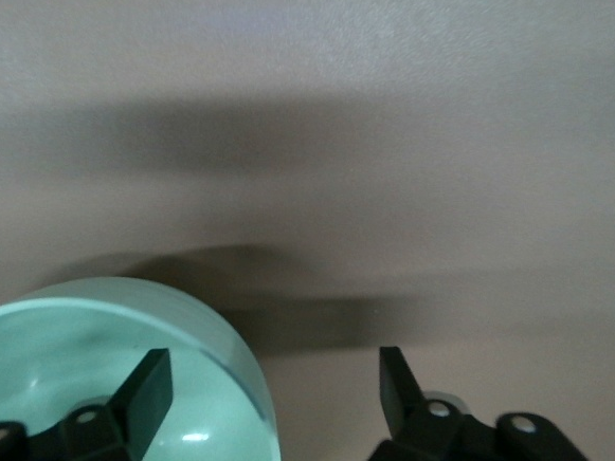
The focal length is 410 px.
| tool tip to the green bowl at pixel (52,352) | 10.6 cm |
